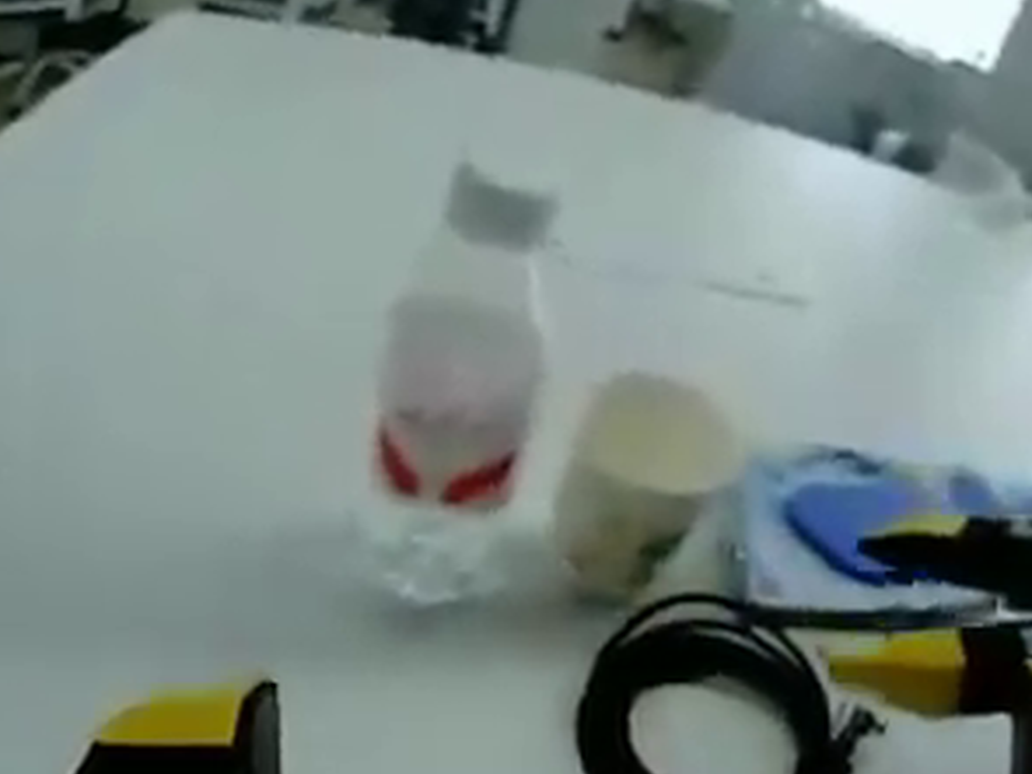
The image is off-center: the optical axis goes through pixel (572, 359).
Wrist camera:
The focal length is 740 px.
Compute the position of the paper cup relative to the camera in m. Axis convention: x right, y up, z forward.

(0.007, -0.041, 0.264)

